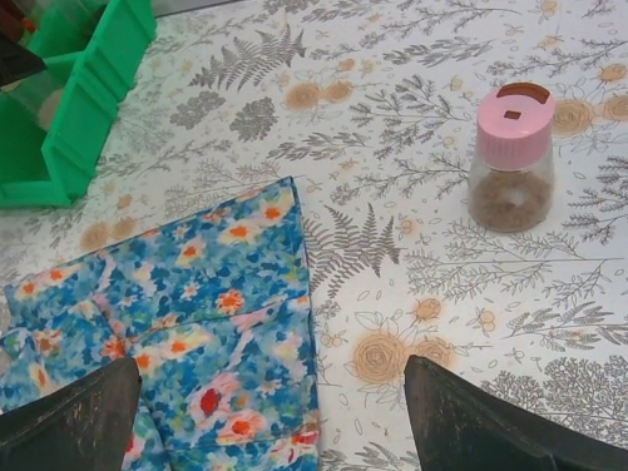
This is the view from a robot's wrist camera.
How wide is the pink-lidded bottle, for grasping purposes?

Approximately 5cm.

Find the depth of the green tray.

Approximately 65cm.

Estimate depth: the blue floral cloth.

Approximately 47cm.

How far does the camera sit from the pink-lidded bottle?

Approximately 35cm.

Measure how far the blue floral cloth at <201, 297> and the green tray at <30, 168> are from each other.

Approximately 36cm.

